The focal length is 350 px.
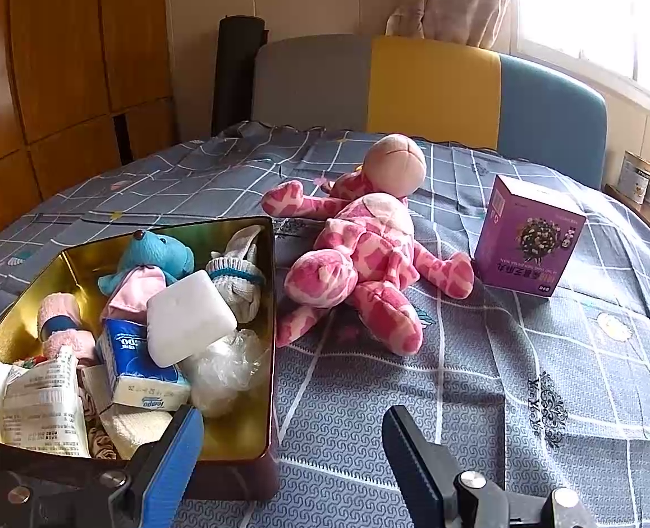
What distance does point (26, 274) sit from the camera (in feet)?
1.250

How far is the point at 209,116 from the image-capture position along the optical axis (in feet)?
4.334

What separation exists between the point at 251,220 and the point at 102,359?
0.679 feet

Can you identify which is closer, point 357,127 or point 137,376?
point 137,376

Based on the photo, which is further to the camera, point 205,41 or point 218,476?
point 205,41

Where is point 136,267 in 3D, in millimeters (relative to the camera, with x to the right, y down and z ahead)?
(-173, -1, 284)

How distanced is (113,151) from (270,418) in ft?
4.091

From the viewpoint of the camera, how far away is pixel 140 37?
1000mm

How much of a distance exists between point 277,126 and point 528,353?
0.945m

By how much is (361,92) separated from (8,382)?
1.011 meters

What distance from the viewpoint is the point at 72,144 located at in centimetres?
84.8

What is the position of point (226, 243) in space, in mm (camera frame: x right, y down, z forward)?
(-108, -25, 371)

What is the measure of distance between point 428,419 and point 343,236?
0.155 metres

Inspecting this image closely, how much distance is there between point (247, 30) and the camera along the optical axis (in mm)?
1005

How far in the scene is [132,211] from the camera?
21.19 inches

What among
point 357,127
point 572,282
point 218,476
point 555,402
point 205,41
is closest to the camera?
point 218,476

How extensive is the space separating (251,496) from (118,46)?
1.399 m

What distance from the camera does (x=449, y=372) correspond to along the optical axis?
25.5 centimetres

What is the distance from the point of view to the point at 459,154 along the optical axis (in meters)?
0.768

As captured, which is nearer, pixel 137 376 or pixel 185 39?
pixel 137 376

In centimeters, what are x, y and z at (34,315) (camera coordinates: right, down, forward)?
(-31.4, 4.3, 27.5)

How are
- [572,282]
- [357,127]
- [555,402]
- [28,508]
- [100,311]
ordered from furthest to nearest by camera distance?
[357,127], [572,282], [100,311], [555,402], [28,508]

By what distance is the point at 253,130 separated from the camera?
99.3 centimetres
